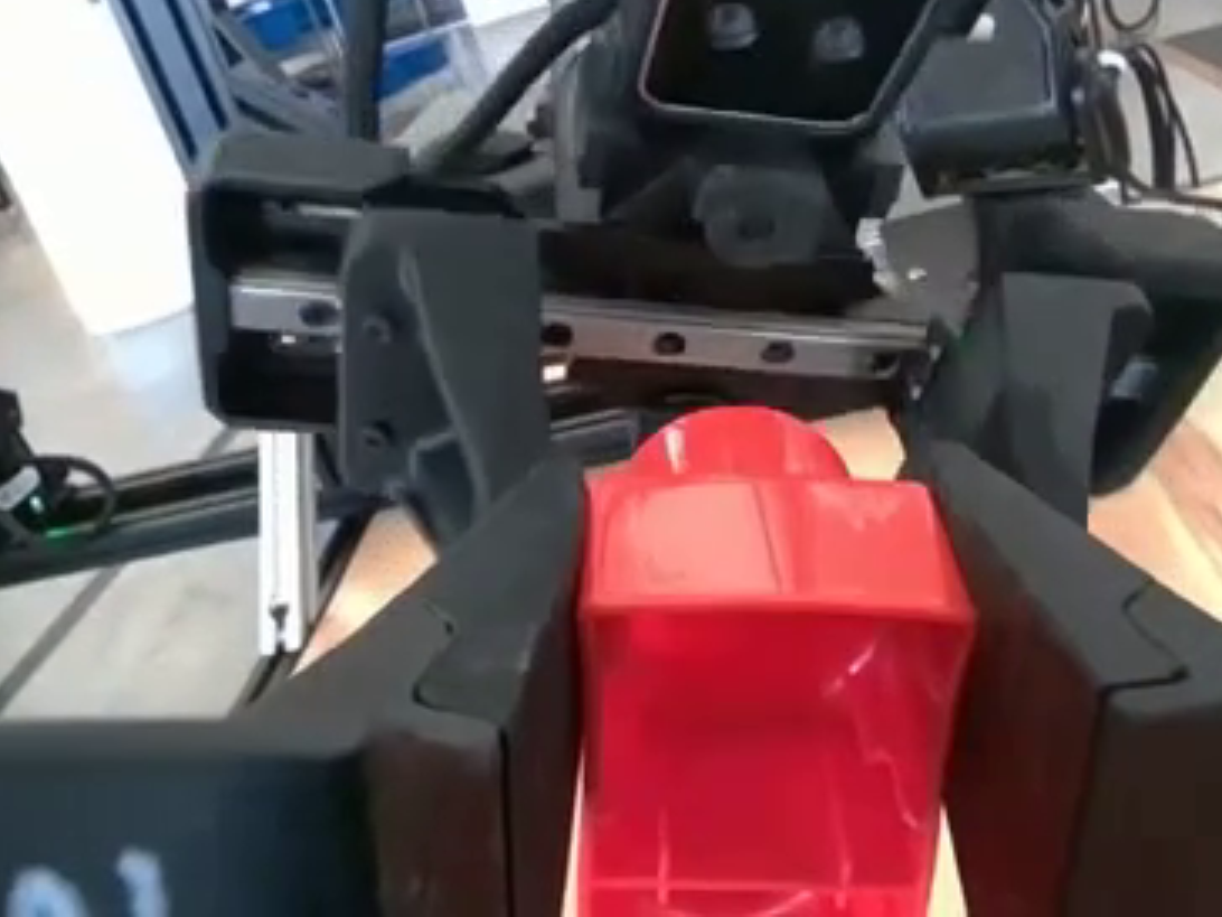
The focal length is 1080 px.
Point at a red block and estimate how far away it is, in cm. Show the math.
Pixel: (780, 623)
Opposite edges: (581, 660), (964, 665)
Size in pixels = √((964 - 581)² + (665 - 660)²) = 383 px
Physical size ≈ 2.9 cm
Depth = focal length × physical size / size in pixels = 1080 × 2.9 / 383 = 8.2 cm
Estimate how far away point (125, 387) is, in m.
3.525
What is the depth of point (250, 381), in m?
0.191
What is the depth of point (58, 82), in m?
3.757
